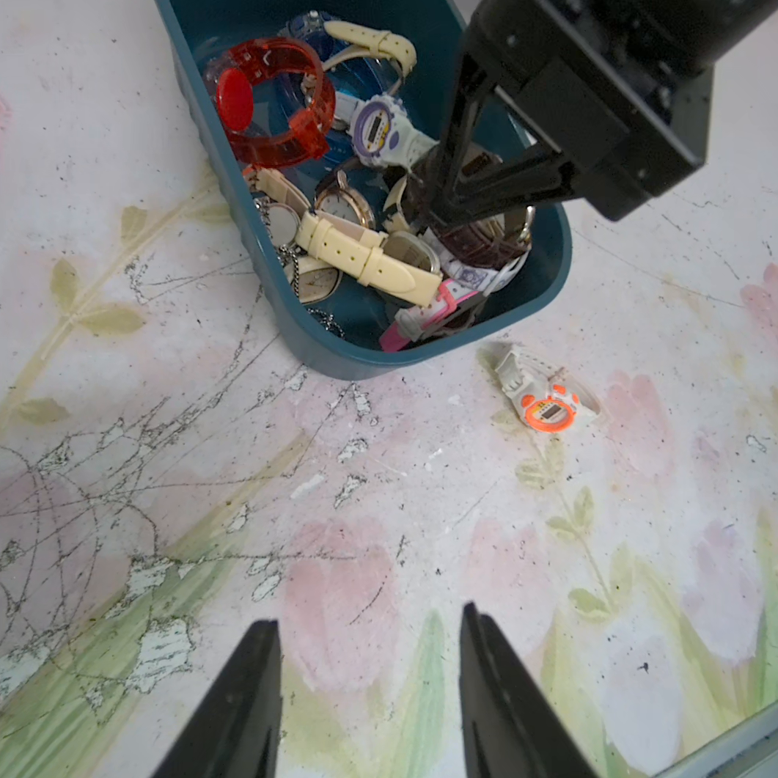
In the camera image, which side of the red watch, left or right, is the one nearer the gripper? Answer: Right
Splitting the image down the middle, would the right piece hold less or more of the red watch than the left piece? Answer: Less
